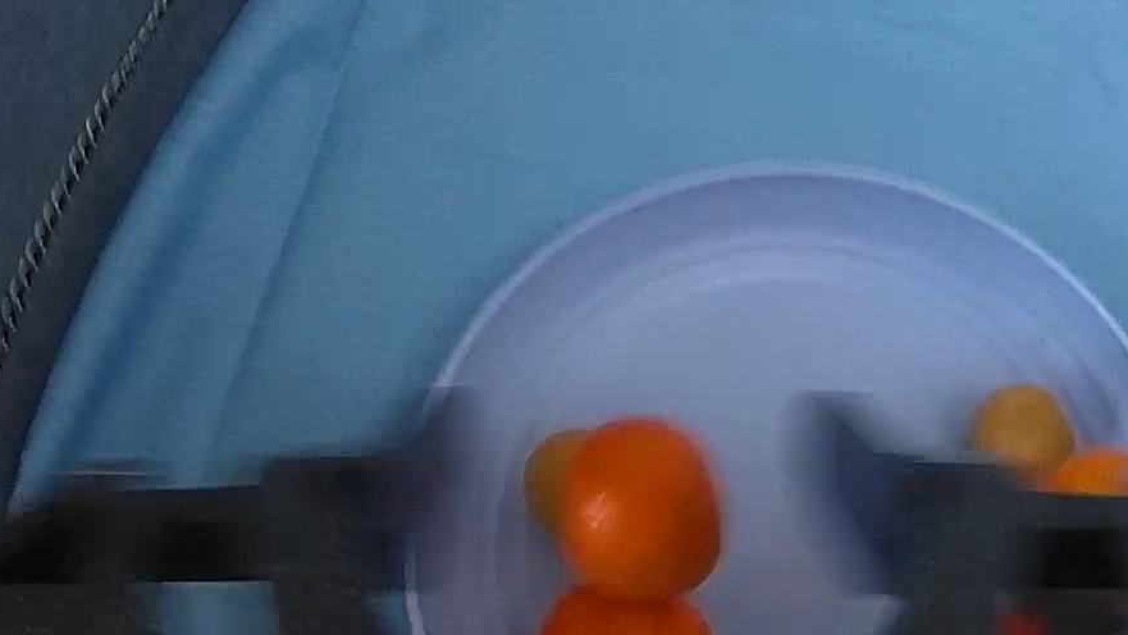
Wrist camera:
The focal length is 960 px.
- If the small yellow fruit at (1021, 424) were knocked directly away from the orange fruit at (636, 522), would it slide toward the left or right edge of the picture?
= right
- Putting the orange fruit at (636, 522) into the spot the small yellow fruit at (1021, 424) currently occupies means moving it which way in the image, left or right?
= right
